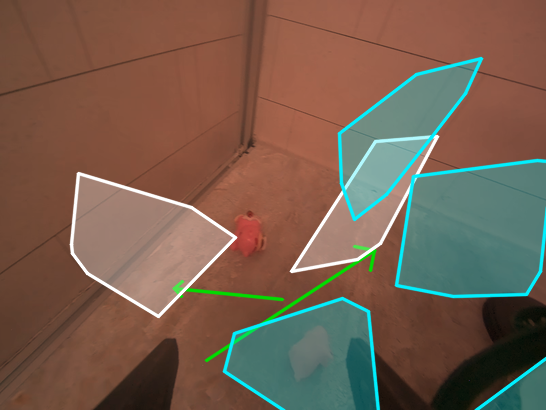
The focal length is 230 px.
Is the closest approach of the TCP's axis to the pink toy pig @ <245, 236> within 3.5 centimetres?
no
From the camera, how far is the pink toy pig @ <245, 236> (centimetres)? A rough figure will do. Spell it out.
thirty centimetres
